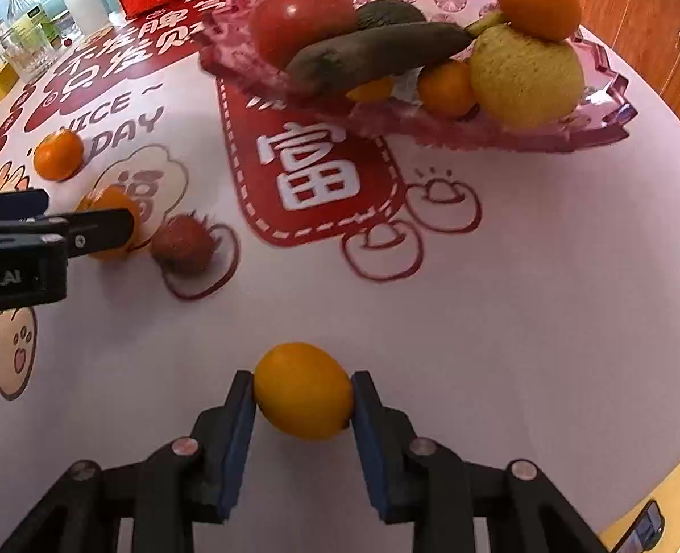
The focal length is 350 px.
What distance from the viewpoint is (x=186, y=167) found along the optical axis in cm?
19.6

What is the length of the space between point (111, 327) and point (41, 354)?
0.059 meters

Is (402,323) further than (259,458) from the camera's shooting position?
Yes

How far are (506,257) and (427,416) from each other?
0.289ft

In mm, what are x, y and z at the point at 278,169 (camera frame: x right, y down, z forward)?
(-34, -61, 191)

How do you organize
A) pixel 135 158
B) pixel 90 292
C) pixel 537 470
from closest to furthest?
pixel 537 470
pixel 90 292
pixel 135 158

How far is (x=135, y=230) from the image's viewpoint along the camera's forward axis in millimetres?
168

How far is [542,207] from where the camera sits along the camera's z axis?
0.176 meters

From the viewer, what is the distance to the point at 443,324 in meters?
0.149

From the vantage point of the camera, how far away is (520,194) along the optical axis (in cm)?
18.0

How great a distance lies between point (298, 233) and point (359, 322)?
0.054m

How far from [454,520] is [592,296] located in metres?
0.157

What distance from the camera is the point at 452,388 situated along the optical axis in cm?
13.7

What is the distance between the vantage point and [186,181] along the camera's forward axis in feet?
0.628

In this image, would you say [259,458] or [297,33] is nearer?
[259,458]

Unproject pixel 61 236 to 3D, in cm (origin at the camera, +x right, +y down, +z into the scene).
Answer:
(-8.6, -1.4, 8.3)

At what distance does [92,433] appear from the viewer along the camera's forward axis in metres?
0.127

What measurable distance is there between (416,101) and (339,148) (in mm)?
61

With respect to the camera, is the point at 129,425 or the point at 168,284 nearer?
the point at 129,425

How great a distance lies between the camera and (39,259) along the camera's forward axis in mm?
75

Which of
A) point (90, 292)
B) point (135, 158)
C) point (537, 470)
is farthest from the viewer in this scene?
point (135, 158)

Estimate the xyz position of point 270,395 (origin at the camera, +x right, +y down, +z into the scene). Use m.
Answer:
(-0.020, 0.036, 0.099)

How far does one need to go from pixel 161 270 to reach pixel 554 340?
20.1 centimetres
